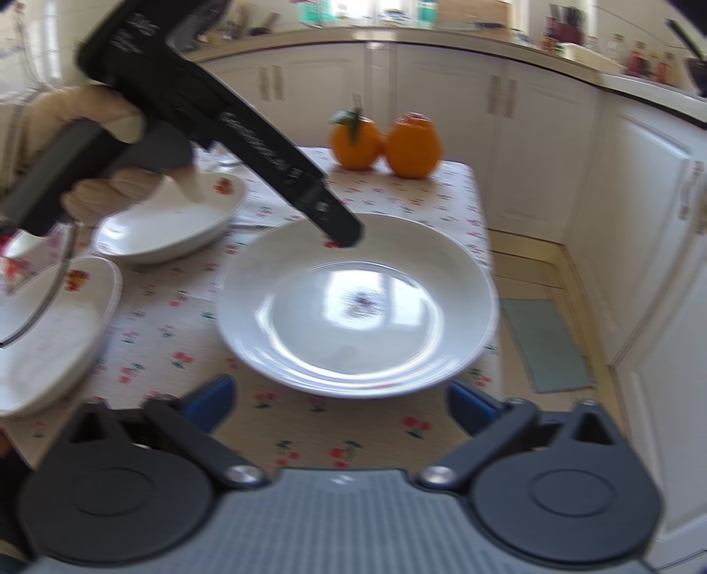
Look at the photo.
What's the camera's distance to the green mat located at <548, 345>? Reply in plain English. The camera is 88.9 cm from the green mat located at <548, 345>.
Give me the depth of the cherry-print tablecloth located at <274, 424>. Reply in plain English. Roughly 16.8 cm from the viewpoint.
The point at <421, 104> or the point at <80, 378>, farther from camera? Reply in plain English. The point at <421, 104> is further away.
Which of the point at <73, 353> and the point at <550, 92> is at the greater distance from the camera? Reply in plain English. I think the point at <550, 92>.
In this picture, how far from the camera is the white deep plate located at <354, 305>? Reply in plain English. Somewhere near 23.0 cm.
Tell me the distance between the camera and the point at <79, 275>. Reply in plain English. The point at <79, 275> sits about 24.3 cm away.
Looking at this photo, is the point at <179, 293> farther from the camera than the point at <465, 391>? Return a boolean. True
